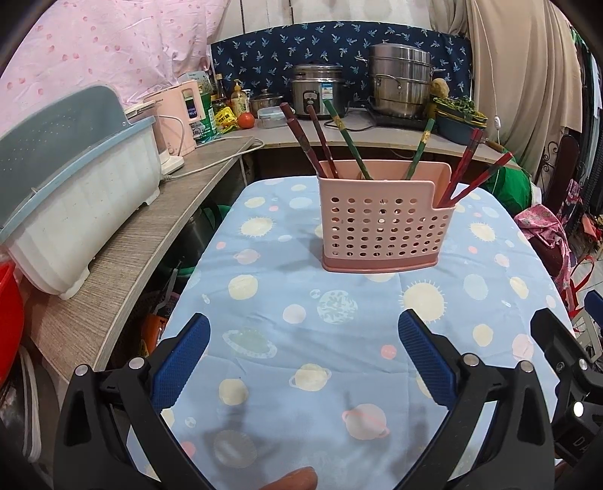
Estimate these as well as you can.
Tell me which of the rice cooker at (319, 91) and the wooden counter at (124, 241) sits nearer to the lens.
wooden counter
Please tell me the depth of the spot at (301, 239) as seen from the camera. In metres, please. Digits only.
0.394
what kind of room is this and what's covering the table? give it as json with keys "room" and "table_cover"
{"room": "kitchen", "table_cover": "light blue tablecloth with a planet pattern"}
How far is the steel steamer pot at (400, 81) beyond the pink perforated utensil holder at (383, 222) as seen from the camera? In metres, please. Digits only.
0.392
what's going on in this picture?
a gripper with two black and blue jaws is reaching over a table where a perforated basket holds several red and green sticks, with a cluttered kitchen counter behind it.
Estimate the camera's range to the blue planet-print cloth at (302, 358). In metres, please. Digits only.
0.243
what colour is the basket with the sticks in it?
it's pink.
